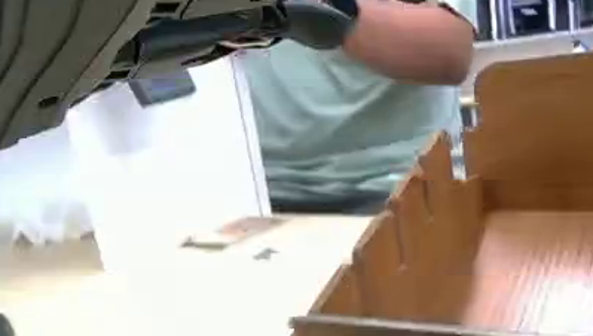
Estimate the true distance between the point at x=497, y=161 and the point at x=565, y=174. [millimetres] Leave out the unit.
27

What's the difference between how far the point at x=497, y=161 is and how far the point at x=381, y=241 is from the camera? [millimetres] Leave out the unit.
52

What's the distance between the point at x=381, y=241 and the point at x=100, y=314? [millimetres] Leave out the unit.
326

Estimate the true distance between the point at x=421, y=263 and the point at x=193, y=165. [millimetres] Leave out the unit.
452

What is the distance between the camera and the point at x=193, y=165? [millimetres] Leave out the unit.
643

